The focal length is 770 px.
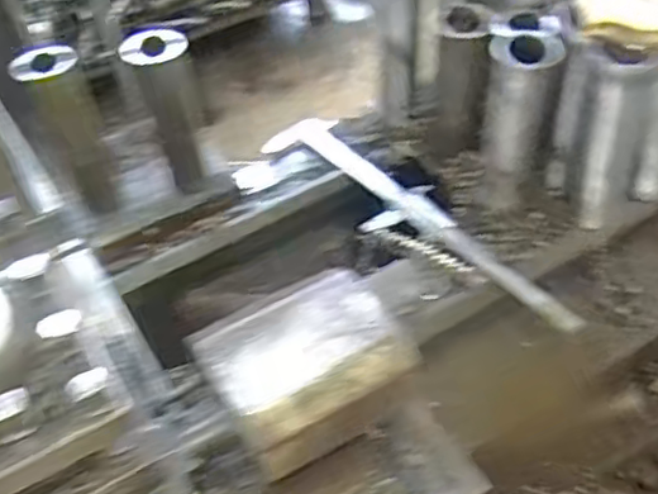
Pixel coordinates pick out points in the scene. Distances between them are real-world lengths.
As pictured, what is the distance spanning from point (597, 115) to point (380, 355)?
324 mm

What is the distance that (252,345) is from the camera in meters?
0.566

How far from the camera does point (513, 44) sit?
26.47 inches

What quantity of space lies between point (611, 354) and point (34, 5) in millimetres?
1728

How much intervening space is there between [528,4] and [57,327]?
1.736 ft

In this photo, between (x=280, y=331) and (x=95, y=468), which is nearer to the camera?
(x=95, y=468)

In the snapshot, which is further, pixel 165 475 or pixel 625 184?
pixel 625 184

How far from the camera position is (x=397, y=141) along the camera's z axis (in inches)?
34.49

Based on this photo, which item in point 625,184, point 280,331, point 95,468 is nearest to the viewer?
point 95,468

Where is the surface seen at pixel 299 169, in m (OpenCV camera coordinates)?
(-0.032, -0.083, 0.872)

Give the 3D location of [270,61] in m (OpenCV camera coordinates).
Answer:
(-0.184, -0.578, 2.542)

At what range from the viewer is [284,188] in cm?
85.3

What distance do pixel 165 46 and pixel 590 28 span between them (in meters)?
0.368

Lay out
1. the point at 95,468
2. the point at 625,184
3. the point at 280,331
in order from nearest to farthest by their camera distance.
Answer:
1. the point at 95,468
2. the point at 280,331
3. the point at 625,184

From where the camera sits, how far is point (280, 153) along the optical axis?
887 mm

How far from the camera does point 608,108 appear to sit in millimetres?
696

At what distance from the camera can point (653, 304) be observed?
2.711 feet

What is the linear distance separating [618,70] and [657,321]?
296mm

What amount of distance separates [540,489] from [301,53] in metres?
1.939

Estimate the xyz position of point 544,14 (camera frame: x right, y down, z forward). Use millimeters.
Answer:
(200, -211, 736)

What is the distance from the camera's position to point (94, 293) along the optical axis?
27.21 inches

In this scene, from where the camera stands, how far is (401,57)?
82.5 cm
